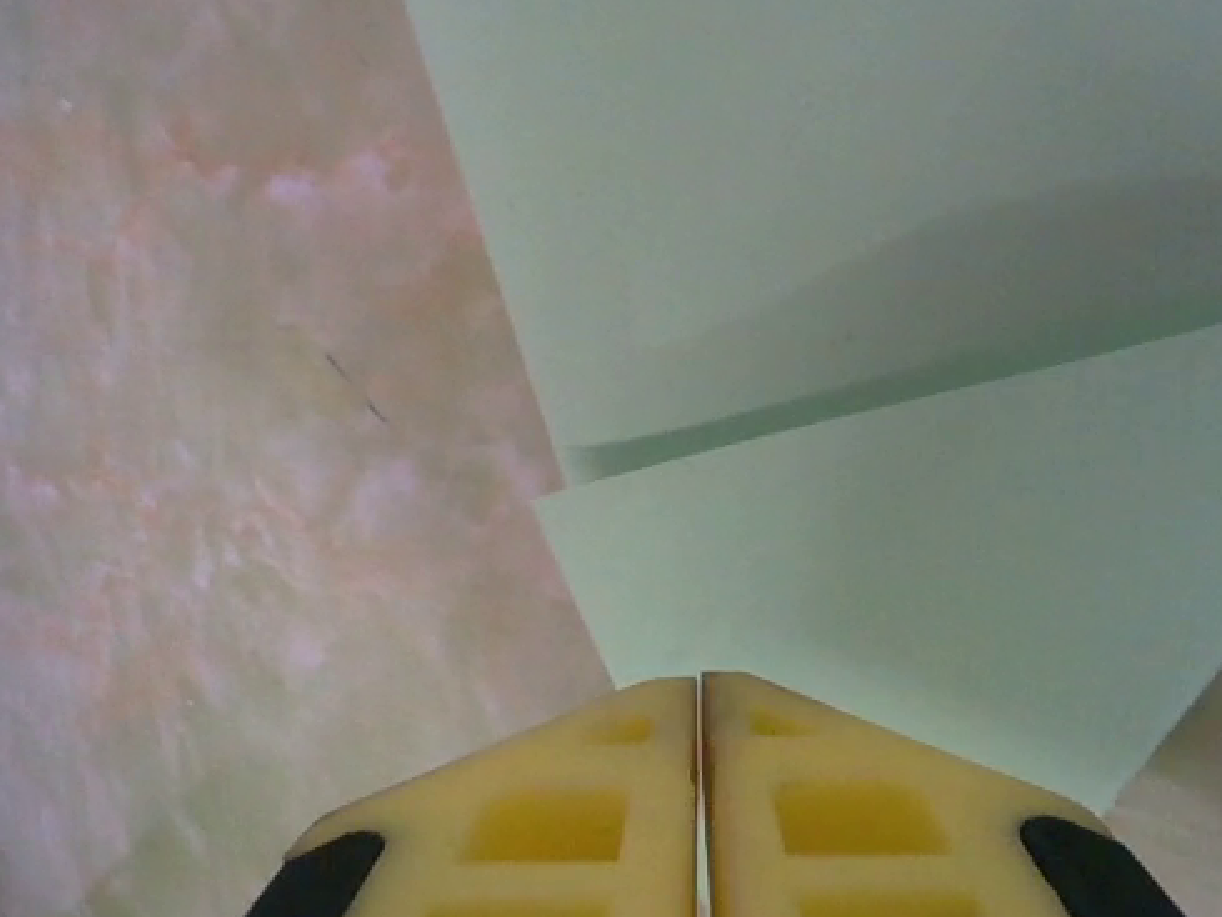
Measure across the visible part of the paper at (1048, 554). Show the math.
Actual size ≈ 4.4 cm
Opposite edges: (1005, 380), (1111, 801)
Size in the image = sqrt((1111 - 1005)^2 + (801 - 380)^2) = 434 px
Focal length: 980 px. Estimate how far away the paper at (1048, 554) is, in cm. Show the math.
Distance = focal length * actual size / size in the image = 980 * 4.4 / 434 = 9.9 cm
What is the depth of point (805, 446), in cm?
11.2
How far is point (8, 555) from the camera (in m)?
0.287
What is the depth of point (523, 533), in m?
0.145
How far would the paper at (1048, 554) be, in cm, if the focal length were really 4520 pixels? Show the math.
Distance = focal length * actual size / size in the image = 4520 * 4.4 / 434 = 45.8 cm
